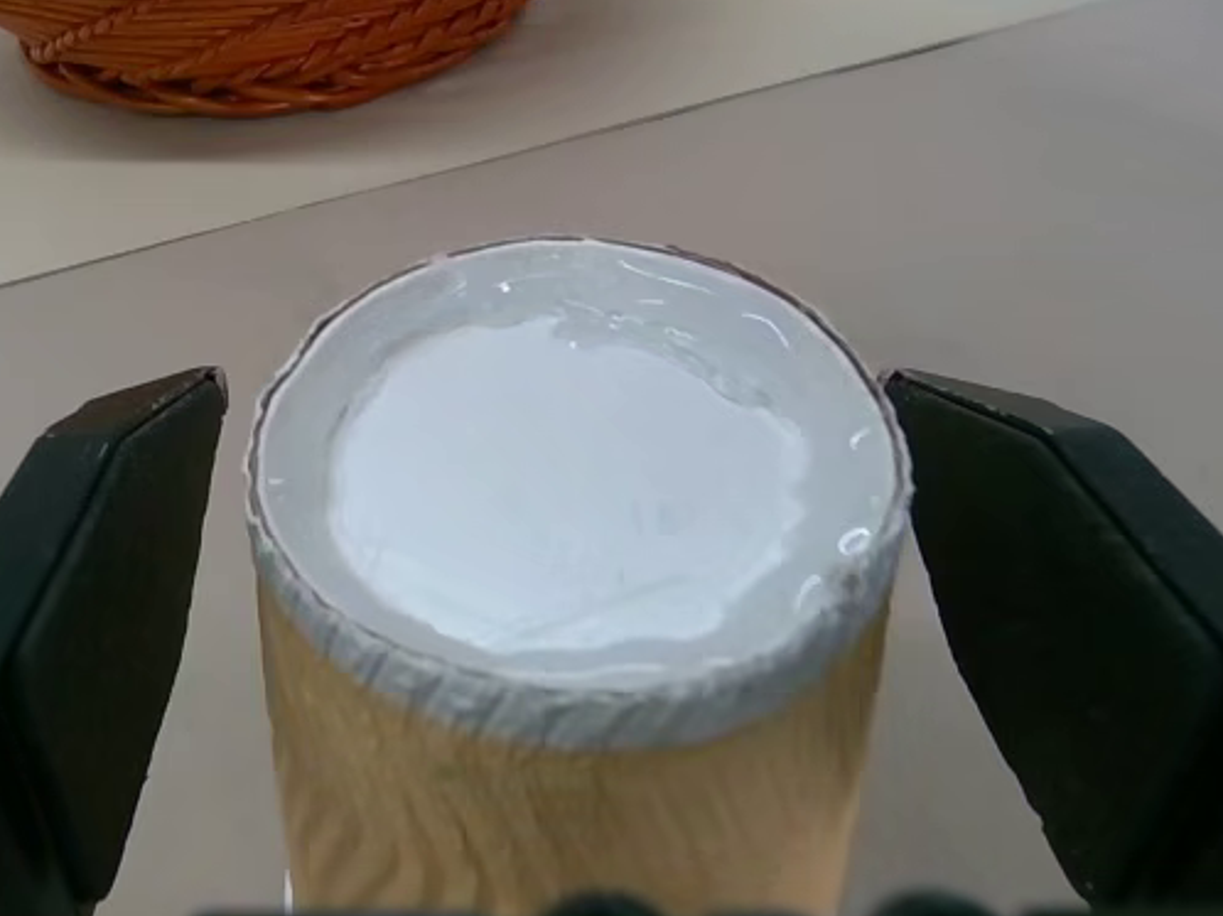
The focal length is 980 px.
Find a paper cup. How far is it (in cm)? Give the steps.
Position in the image: (578, 487)
Opposite edges: (260, 583), (891, 574)
Apparent span = √((891 - 260)² + (583 - 574)²) = 631 px
Physical span ≈ 4.5 cm
Depth = focal length × physical span / apparent span = 980 × 4.5 / 631 = 7.0 cm
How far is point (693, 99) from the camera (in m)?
0.305
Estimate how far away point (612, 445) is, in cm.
7.9
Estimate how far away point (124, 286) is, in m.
0.240
